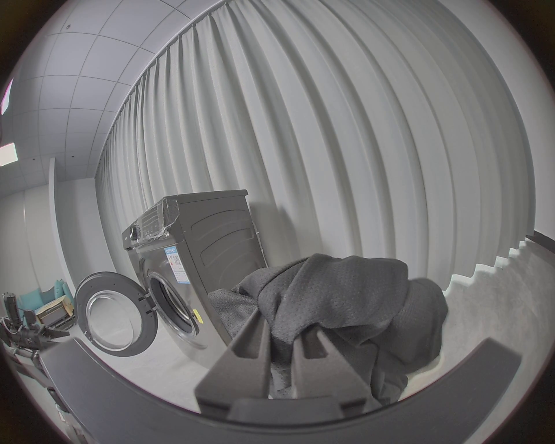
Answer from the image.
Which is the far one, the surface at (308, 153) or the surface at (150, 192)?
the surface at (150, 192)

Depth of the surface at (153, 144) from the viewer?
~104.6 centimeters

distance camera the surface at (312, 272)
~8.0 centimeters

